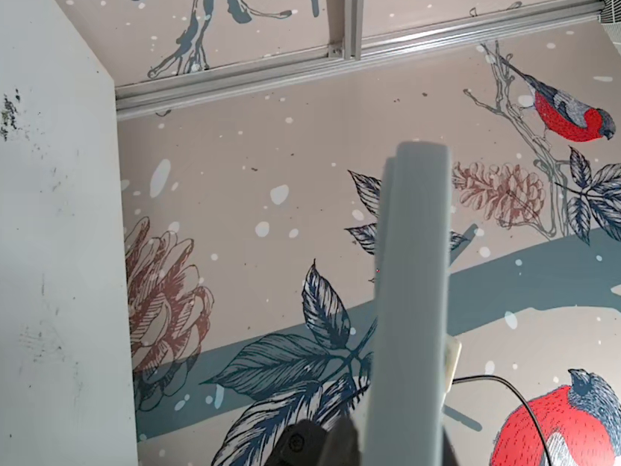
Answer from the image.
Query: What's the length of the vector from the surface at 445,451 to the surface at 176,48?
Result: 86.3 cm
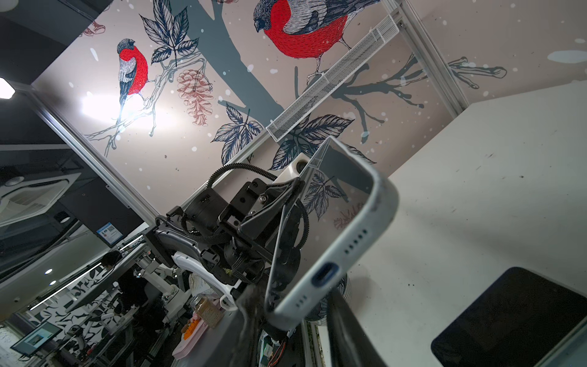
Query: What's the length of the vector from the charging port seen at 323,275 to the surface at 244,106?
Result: 69.1 cm
